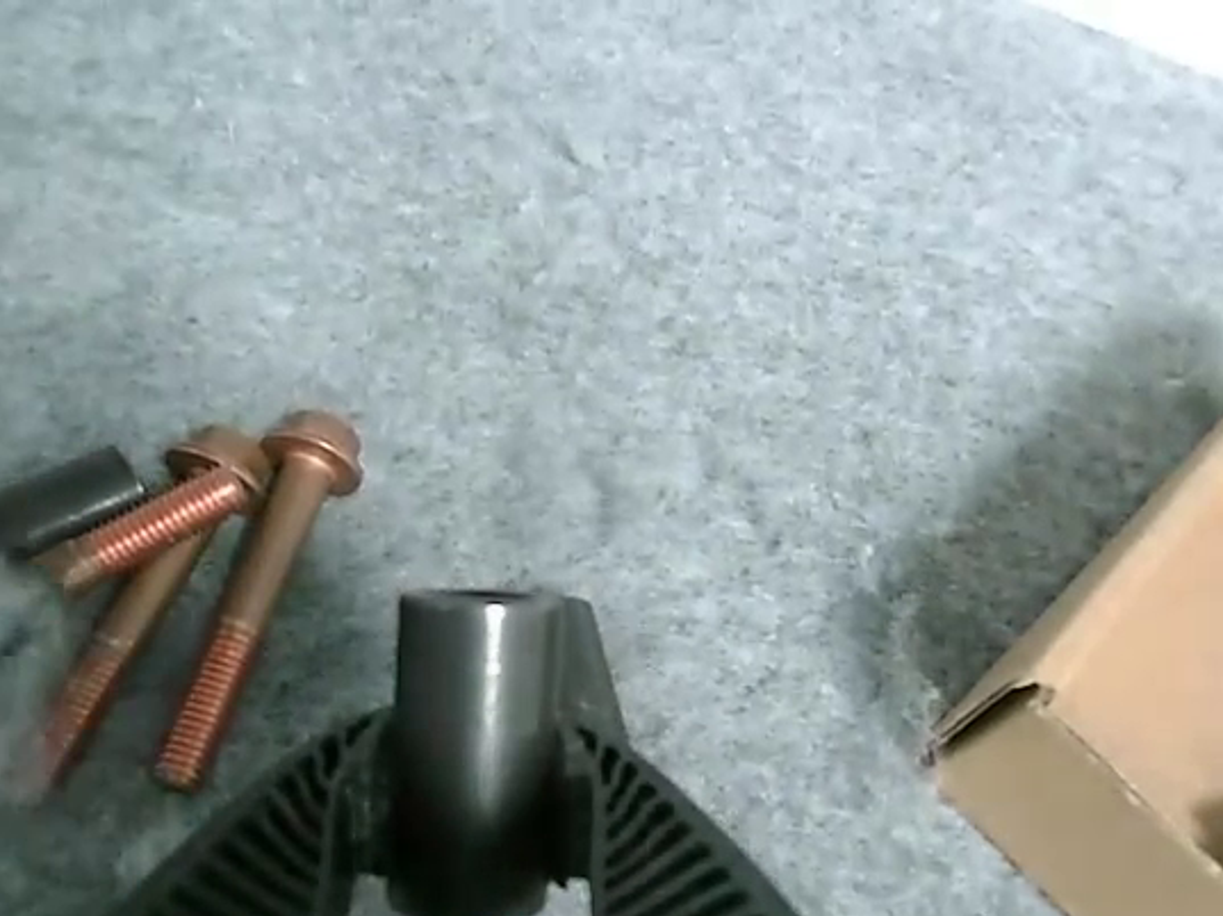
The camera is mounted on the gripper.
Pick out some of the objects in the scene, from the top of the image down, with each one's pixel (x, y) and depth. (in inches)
1. copper bolt: [313, 454], 7.5 in
2. copper bolt: [224, 472], 7.2 in
3. copper bolt: [83, 700], 6.5 in

